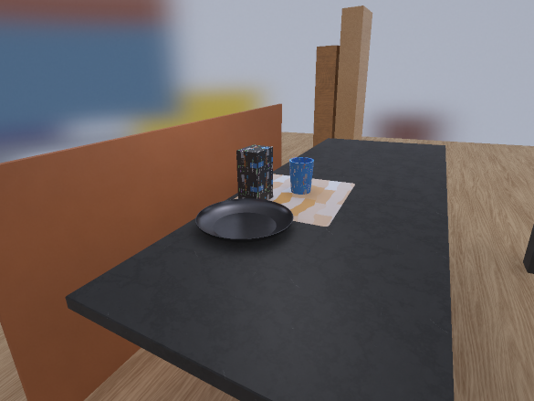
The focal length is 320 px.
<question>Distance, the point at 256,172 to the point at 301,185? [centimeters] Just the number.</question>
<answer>19.4</answer>
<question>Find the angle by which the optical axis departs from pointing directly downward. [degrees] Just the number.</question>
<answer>69</answer>
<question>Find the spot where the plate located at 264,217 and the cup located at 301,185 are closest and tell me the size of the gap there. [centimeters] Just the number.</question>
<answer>16.0</answer>
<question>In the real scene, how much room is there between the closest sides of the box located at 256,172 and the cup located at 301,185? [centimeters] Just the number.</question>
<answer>7.2</answer>
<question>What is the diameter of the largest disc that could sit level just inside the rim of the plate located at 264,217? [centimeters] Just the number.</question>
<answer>25.5</answer>
